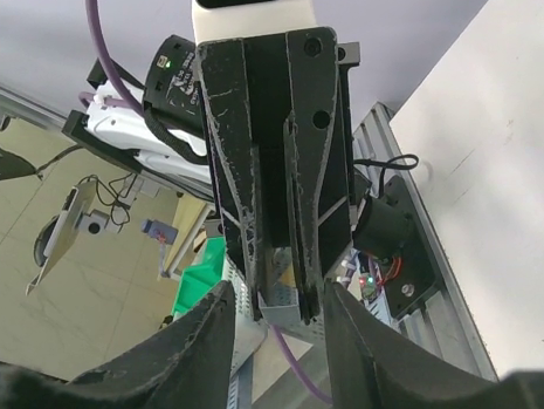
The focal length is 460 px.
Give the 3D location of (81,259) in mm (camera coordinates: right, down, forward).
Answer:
(-1266, 367, 3027)

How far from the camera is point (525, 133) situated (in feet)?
1.387

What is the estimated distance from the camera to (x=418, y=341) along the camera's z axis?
0.426 metres

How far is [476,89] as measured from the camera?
52.3cm

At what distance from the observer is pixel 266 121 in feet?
0.695

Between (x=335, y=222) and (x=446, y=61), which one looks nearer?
(x=335, y=222)

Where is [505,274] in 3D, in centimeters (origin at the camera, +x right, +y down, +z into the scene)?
(19.5, 5.8, 36.9)

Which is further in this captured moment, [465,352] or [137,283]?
[137,283]

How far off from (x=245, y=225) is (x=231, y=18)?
109 millimetres

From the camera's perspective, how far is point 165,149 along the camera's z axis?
465 mm

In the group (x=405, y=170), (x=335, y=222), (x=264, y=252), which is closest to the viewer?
(x=264, y=252)

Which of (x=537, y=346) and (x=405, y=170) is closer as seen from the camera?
(x=537, y=346)

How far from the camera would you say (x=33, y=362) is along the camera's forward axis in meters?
2.482

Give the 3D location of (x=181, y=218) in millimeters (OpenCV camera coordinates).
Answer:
(-529, 85, 2693)

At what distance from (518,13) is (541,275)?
329 mm

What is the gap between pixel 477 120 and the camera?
49.7cm

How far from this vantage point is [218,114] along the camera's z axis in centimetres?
19.6

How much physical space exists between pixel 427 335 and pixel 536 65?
287mm

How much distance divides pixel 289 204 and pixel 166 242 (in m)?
2.445

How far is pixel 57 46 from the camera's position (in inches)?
28.20

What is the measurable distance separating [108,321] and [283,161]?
2.909m

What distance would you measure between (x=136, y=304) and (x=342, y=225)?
9.819ft

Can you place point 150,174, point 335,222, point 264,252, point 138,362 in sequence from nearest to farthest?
point 138,362
point 264,252
point 335,222
point 150,174
